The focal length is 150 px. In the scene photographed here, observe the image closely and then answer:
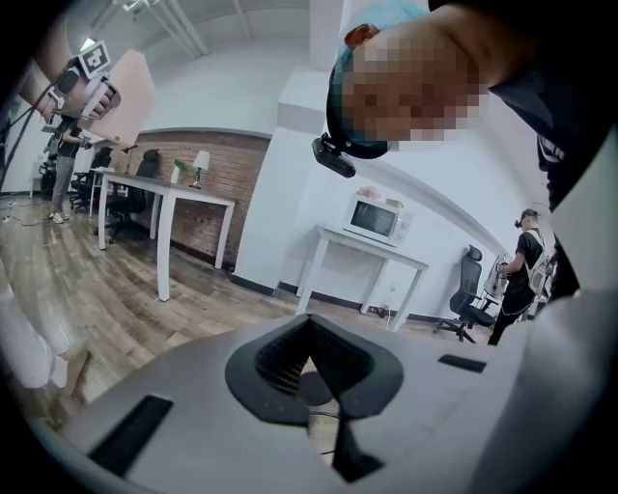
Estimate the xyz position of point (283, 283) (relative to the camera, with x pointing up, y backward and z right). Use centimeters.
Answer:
(-39.8, -148.4, -25.3)

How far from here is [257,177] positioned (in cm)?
134.5

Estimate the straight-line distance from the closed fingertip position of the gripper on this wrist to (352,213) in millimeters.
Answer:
912

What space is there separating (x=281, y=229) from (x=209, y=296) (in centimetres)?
81.0

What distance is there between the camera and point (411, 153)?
1.118 m

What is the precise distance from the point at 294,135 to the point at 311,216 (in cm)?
75.7

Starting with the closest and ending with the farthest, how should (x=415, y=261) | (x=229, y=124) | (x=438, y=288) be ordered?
(x=415, y=261), (x=229, y=124), (x=438, y=288)

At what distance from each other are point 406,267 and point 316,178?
1.365 meters

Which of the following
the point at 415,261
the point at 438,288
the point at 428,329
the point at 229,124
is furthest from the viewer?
the point at 438,288

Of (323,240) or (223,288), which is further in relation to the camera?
(223,288)

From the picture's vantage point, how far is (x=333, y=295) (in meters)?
1.505

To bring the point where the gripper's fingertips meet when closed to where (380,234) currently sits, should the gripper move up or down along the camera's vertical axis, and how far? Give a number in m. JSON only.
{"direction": "up", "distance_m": 0.122}

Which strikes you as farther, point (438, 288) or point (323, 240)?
point (438, 288)

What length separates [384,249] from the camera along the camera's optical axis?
818 mm

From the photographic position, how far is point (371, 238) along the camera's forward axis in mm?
927

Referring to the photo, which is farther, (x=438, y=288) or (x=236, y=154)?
(x=438, y=288)

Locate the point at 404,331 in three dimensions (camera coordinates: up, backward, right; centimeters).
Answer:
(-90.9, -123.7, 101.4)

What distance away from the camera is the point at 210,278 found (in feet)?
4.045

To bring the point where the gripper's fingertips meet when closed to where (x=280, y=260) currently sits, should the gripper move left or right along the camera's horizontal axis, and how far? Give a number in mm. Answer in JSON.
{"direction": "left", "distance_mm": 246}

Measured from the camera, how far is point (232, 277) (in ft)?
4.226

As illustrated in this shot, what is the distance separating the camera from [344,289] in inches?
58.79

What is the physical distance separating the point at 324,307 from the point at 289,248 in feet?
2.290

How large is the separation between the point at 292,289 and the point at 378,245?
1.008 metres

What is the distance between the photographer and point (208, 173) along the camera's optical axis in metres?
1.338

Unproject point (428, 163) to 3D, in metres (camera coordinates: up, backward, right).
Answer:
(0.842, -1.126, 1.238)

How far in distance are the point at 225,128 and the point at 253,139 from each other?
1.083 feet

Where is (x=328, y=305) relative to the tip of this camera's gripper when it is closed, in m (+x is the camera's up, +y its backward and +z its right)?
(-0.579, -1.343, 0.213)
